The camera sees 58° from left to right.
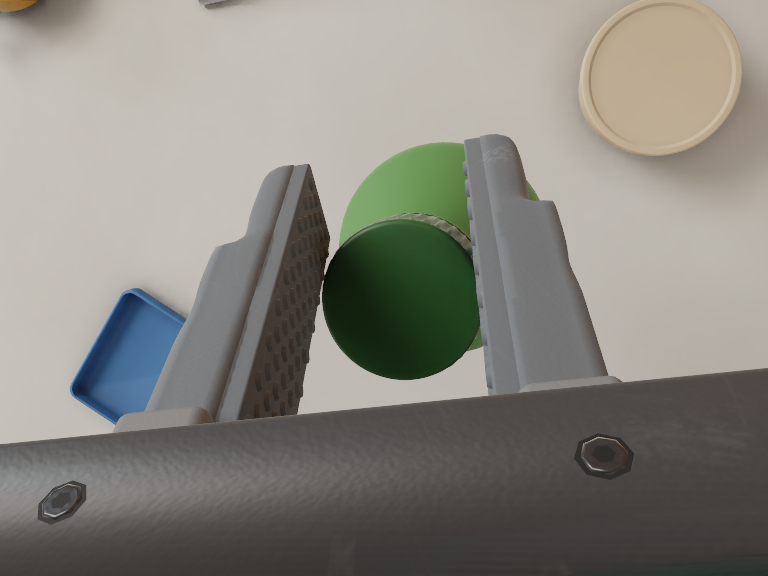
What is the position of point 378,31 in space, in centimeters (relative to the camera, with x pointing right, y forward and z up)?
(-0.5, 57.9, 21.6)

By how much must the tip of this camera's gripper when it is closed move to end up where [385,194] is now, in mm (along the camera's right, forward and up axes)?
(-2, 52, 6)

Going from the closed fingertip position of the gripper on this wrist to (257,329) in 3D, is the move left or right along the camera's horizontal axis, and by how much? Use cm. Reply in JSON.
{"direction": "left", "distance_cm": 2.1}

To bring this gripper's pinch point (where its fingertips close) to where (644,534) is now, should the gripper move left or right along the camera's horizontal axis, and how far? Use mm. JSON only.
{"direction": "right", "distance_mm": 18}

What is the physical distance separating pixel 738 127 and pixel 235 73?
16.60 inches

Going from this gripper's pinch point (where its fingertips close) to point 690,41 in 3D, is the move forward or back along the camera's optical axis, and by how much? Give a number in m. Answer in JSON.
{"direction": "forward", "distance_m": 0.352}

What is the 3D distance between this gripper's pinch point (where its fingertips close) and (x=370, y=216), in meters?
0.050

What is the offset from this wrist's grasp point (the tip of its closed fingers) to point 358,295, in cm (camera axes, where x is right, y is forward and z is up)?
(-0.7, -0.9, -2.3)

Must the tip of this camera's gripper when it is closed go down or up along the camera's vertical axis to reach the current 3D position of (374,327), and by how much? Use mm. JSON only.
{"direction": "down", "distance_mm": 29}

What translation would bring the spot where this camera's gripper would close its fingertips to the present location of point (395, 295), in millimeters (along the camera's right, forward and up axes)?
(0, -11, -23)

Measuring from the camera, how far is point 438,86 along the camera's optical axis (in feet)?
1.902

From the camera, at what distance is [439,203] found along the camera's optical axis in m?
0.187

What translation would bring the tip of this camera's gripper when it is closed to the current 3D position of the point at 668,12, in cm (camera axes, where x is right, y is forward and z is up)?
(20.6, 35.1, 18.0)

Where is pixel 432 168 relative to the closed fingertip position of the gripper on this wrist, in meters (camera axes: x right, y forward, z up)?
(0.012, 0.055, 0.014)

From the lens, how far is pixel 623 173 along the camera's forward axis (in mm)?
572

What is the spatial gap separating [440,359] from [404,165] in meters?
0.090

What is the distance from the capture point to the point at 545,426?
0.062 metres

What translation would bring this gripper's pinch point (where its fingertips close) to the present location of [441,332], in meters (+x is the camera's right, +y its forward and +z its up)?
(0.010, -0.011, -0.030)

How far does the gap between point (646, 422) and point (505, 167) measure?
7.6 centimetres

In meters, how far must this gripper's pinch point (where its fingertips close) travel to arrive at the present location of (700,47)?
0.448
